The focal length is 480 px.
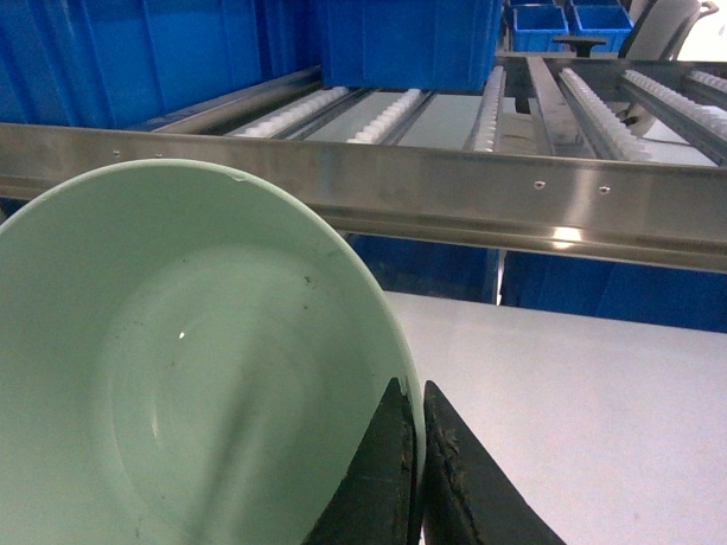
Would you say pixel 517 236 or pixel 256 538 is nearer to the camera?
pixel 256 538

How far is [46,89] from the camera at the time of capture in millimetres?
553

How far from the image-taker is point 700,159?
70.2 cm

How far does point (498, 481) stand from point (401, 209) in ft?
1.49

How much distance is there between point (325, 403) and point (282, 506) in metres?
0.03

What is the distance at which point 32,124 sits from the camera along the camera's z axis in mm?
562

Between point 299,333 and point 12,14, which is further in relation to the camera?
point 12,14

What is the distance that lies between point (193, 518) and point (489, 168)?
1.342ft

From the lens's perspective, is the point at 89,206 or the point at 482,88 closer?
the point at 89,206

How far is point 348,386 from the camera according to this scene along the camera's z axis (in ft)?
0.42

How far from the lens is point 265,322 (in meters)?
0.14

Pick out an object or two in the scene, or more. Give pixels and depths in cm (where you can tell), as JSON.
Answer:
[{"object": "roller shelf", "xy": [502, 109]}, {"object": "pale green bowl", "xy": [183, 384], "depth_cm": 14.4}]

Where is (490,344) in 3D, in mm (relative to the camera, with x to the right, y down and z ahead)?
(139, 79, 515)

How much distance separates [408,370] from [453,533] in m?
0.03

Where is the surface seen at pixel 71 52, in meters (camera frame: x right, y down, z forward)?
(-0.318, -0.240, 0.526)

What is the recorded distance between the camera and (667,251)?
0.47m

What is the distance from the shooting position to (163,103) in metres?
0.66

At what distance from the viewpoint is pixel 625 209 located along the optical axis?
0.45 metres
